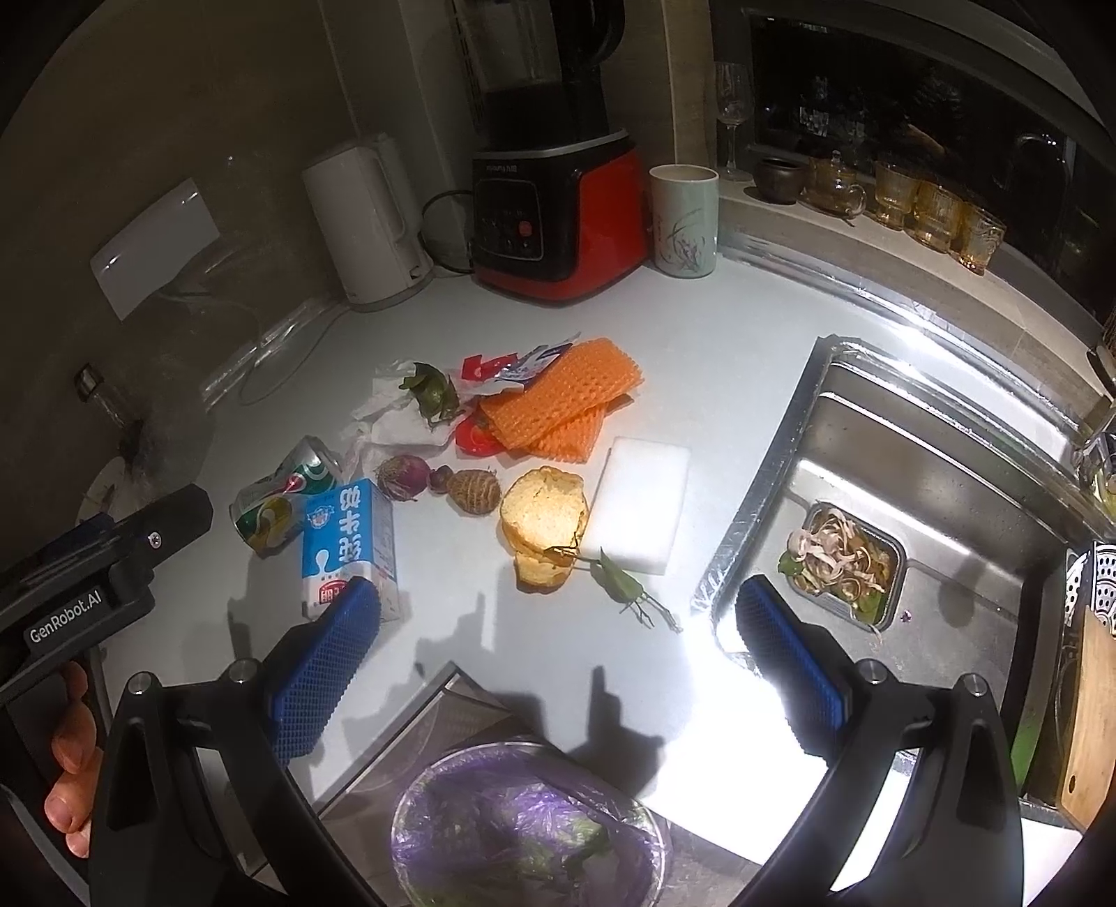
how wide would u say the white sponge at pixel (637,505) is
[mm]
Something like 62 mm.
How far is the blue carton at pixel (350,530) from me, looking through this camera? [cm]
28.7 cm, roughly.
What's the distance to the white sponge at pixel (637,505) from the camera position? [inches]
Approximately 11.6 in.
